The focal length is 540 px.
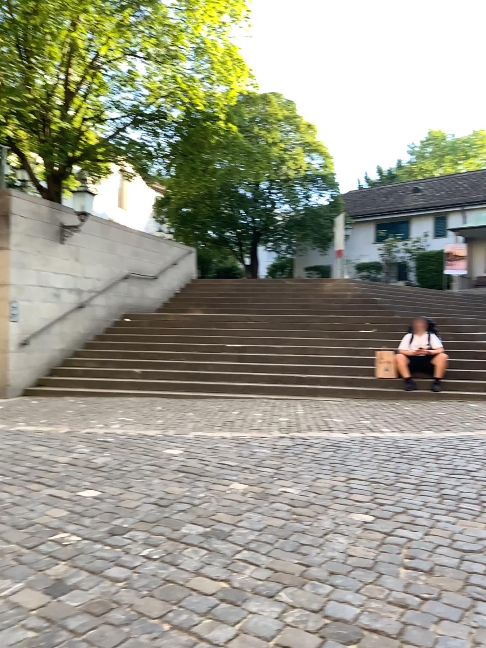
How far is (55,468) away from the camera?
4727 millimetres

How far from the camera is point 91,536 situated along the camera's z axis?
3.16m

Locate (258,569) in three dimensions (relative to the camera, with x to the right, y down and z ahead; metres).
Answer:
(0.08, 1.26, 2.69)

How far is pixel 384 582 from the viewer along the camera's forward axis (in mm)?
2557

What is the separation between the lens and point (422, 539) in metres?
3.04

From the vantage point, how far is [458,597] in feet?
7.89

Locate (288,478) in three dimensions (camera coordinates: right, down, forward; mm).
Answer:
(375, 1301, 4336)

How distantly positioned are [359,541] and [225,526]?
2.62ft

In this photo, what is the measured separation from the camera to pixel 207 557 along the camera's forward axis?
285cm

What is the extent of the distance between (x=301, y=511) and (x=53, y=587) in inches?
63.8

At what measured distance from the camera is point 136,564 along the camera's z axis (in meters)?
2.79

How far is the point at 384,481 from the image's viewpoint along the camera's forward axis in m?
4.22

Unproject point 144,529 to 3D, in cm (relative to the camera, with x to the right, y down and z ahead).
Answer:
(-59, 128, 325)

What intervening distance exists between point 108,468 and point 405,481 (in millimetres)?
2474

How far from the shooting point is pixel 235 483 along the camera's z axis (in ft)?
13.8
